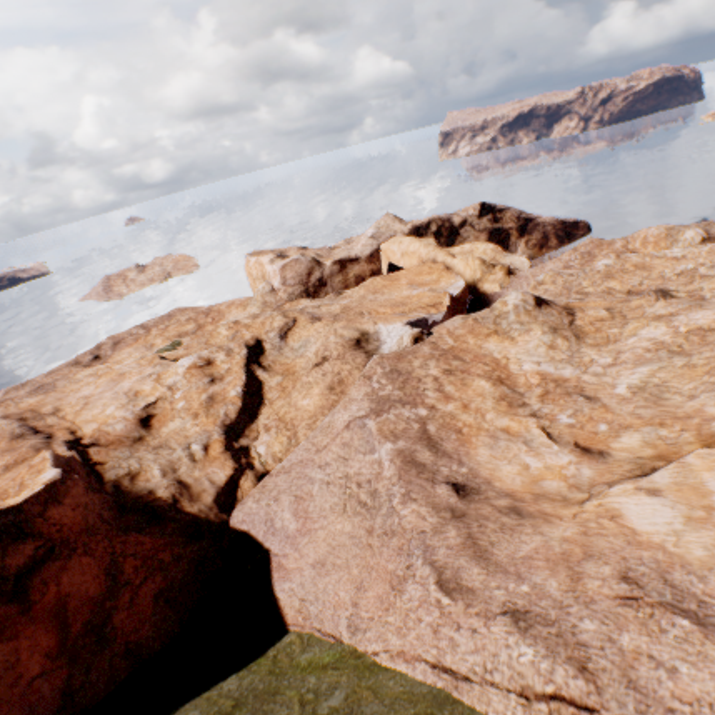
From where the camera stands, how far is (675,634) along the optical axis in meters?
14.3

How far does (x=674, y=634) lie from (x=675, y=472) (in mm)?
7268

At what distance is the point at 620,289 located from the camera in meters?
41.5

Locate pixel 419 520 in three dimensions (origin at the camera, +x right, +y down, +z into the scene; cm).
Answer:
(244, 644, 2098)

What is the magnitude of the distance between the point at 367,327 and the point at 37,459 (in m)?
23.2

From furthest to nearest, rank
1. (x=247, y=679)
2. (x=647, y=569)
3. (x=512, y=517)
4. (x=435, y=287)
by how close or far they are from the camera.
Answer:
(x=435, y=287) > (x=512, y=517) > (x=247, y=679) > (x=647, y=569)

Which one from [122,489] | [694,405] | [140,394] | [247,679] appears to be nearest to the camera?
[247,679]

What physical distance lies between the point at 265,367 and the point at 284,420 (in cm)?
812

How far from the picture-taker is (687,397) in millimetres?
25409

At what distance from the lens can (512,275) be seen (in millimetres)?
60249

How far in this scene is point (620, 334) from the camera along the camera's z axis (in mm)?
33499

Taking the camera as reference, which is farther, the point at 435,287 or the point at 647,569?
the point at 435,287

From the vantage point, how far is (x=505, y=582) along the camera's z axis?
17.4m

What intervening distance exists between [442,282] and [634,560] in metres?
41.1

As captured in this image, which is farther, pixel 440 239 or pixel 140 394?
pixel 440 239

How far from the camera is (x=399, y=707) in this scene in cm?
1510

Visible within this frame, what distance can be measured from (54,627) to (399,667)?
1154cm

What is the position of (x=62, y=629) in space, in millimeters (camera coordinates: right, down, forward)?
(-10017, 9232, 18043)

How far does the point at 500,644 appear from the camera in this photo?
15.3 m

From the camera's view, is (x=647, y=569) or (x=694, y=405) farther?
(x=694, y=405)

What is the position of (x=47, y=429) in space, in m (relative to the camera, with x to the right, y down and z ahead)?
(-22.09, 5.11, 37.97)

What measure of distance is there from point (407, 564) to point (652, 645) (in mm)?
8232

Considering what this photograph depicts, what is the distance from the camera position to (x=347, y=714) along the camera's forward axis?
15.1 metres
